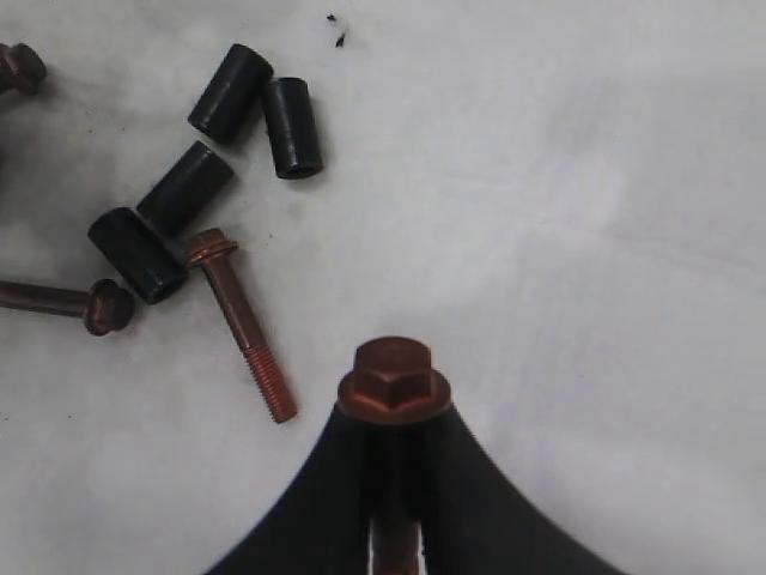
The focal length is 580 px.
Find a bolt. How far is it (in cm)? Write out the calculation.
Pixel: (211, 248)
Edges: (200, 232), (294, 399)
Size in pixels = sqrt((294 - 200)^2 + (399 - 232)^2) = 192 px
True size: about 7.0 cm
Distance from the camera = focal length * true size / size in pixels = 580 * 7.0 / 192 = 21.1 cm
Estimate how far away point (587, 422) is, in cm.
21.8
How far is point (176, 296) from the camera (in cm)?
22.0
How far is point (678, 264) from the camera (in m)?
0.224
